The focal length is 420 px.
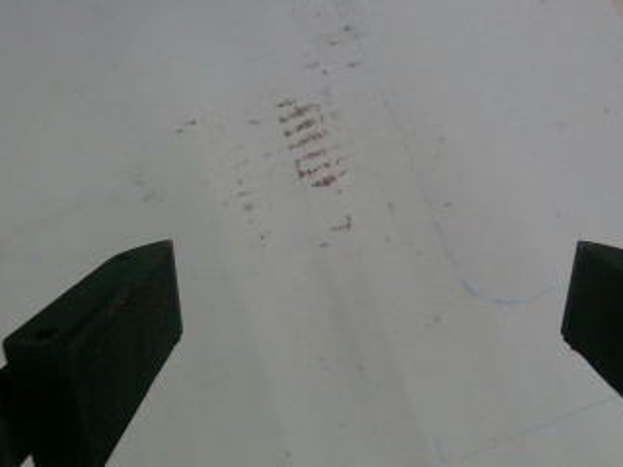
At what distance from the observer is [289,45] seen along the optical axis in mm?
319

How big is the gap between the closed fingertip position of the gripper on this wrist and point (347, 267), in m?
0.167

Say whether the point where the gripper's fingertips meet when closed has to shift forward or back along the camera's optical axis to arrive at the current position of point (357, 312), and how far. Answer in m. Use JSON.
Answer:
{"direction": "forward", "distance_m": 0.158}

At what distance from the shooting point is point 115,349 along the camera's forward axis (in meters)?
0.068

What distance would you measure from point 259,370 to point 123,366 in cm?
20.4

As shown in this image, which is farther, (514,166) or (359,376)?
(514,166)

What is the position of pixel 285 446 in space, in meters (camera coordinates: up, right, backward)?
(-0.127, -0.015, -0.253)

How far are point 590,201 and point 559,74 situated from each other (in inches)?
3.93

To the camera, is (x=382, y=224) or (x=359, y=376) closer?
(x=359, y=376)

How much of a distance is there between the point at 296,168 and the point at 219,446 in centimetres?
18.3

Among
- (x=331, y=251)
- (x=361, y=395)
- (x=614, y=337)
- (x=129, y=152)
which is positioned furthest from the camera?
(x=129, y=152)

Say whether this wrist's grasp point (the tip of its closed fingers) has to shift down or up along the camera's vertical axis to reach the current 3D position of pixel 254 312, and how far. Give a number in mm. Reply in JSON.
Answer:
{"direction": "down", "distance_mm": 44}

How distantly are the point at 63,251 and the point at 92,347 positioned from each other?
0.856ft

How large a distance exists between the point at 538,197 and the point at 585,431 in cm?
15.0

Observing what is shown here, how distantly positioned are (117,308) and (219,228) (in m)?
0.221

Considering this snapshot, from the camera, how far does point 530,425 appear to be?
0.821 ft

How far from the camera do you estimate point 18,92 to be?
1.041ft

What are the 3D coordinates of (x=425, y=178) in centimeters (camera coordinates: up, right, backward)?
(3.8, 7.9, -29.0)

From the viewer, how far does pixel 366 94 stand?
0.307 meters

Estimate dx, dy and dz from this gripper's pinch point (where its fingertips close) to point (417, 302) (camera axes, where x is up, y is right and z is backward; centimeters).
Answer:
(-3.8, 5.5, -15.8)

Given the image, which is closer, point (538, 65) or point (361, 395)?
point (361, 395)

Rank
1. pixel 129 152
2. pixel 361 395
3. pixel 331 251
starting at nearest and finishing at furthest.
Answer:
pixel 361 395 → pixel 331 251 → pixel 129 152

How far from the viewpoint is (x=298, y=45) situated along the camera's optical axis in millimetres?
319

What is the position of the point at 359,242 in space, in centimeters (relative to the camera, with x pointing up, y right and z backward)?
(-0.6, 3.2, -28.1)

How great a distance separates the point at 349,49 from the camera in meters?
0.317

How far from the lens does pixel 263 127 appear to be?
30.4cm

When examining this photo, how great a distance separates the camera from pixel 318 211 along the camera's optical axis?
287mm
